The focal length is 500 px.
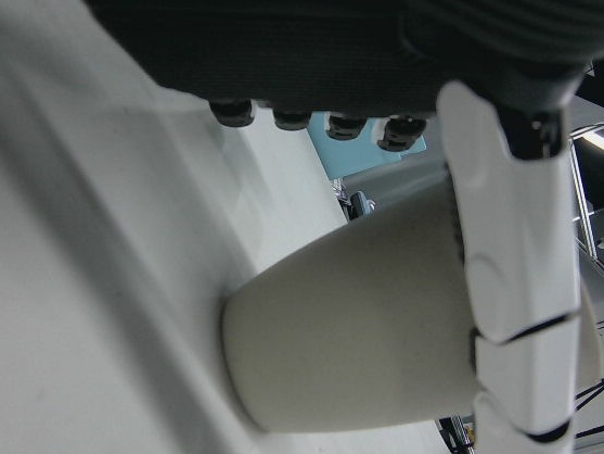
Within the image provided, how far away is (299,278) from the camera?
0.506 ft

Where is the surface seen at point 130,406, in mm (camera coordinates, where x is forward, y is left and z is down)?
(114, 39, 41)

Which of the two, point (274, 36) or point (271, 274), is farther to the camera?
point (271, 274)

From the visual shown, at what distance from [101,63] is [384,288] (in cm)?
11.4

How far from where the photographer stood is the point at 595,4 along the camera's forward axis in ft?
0.200

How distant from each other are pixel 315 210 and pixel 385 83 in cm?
34.3

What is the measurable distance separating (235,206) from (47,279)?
0.447 ft

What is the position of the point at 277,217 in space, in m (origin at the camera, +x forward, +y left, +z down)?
(0.303, 0.015, -0.006)

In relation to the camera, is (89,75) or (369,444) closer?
(89,75)

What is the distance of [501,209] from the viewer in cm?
8.1

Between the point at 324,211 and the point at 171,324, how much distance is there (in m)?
0.342

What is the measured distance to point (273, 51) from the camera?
8.4 cm

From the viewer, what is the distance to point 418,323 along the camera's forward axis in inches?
5.19

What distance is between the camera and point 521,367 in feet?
0.298

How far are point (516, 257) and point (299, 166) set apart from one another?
36.4cm

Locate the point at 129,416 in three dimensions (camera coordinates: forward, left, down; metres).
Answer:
(0.113, 0.039, 0.043)

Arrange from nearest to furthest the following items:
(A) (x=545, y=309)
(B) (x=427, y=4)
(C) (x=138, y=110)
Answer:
(B) (x=427, y=4)
(A) (x=545, y=309)
(C) (x=138, y=110)

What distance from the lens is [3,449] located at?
8.1 centimetres

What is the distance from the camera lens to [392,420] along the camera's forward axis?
0.149m

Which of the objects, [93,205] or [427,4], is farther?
[93,205]

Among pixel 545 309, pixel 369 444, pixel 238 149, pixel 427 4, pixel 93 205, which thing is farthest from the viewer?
pixel 369 444

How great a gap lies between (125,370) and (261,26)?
0.272ft

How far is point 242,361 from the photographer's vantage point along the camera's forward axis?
161mm
